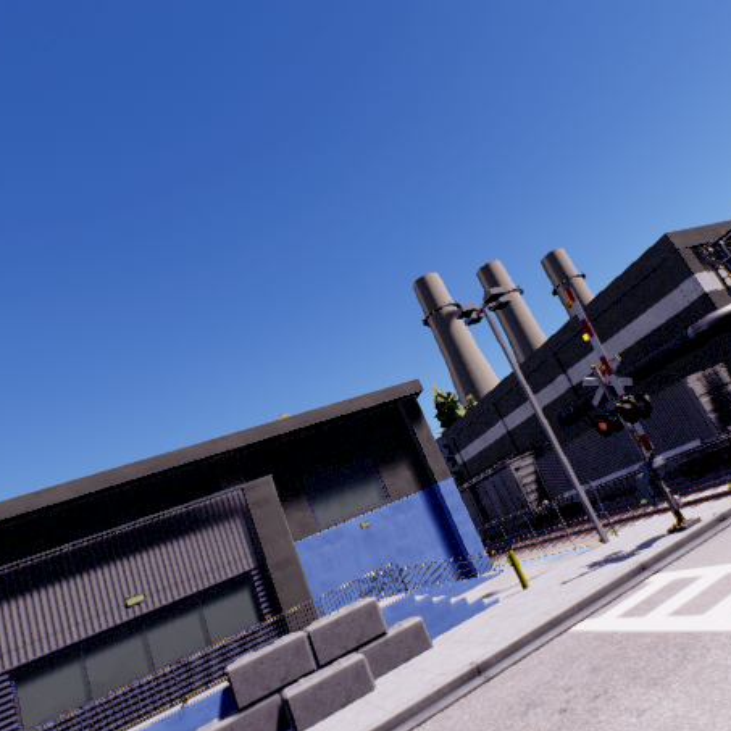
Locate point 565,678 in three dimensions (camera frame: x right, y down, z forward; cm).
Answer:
(329, 512, 804)

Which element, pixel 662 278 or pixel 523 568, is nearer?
pixel 523 568

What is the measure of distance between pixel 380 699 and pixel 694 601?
6766 mm

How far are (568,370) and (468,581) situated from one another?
1642 centimetres

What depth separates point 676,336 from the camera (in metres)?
23.3

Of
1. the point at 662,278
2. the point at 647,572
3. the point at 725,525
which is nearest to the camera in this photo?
the point at 647,572

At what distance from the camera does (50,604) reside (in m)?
14.7

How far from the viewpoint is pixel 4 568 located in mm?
14710

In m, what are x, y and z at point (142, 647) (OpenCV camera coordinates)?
(-6.02, 7.79, 14.81)

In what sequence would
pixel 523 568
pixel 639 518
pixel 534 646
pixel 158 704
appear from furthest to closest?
pixel 523 568
pixel 639 518
pixel 158 704
pixel 534 646

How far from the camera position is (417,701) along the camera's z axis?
31.7 feet

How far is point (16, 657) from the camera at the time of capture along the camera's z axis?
1409 cm

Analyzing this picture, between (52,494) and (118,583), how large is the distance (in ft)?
30.6

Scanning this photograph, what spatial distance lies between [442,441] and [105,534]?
4474cm

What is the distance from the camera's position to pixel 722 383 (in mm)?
20219

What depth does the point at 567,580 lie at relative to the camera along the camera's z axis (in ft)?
46.0

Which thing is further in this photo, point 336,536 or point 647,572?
point 336,536

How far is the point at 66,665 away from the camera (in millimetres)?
14312

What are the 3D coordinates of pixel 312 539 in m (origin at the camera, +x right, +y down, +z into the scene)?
(-2.39, 8.33, 24.84)

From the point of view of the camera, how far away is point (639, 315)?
26.6 meters

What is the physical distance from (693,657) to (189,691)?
1304 cm

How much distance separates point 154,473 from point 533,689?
19649mm
